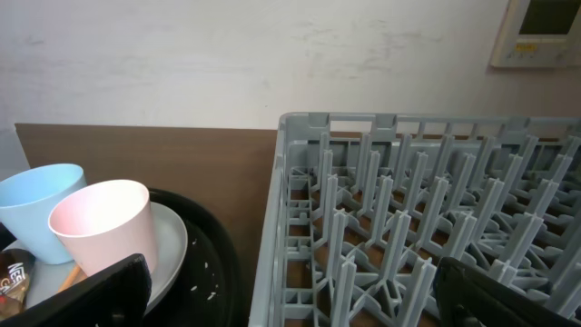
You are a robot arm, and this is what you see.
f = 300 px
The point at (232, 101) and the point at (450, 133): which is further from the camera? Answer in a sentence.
Depth comparison of the point at (232, 101) and the point at (450, 133): the farther is the point at (232, 101).
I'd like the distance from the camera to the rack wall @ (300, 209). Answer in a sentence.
From the lens, the rack wall @ (300, 209) is about 370 mm away.
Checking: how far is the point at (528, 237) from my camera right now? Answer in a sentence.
In camera coordinates, the point at (528, 237) has a depth of 281 mm.
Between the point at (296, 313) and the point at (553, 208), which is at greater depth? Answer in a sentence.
Between the point at (296, 313) and the point at (553, 208), the more distant from the lens is the point at (553, 208).
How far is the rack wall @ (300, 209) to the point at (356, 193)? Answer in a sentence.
The direct distance between the rack wall @ (300, 209) and the point at (356, 193) works out to 89 mm.
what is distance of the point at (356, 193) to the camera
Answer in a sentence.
From the lens, the point at (356, 193) is about 407 mm away.
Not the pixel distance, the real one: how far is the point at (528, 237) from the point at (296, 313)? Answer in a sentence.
In the real scene, the point at (528, 237) and the point at (296, 313) are separated by 234 mm, point to point.
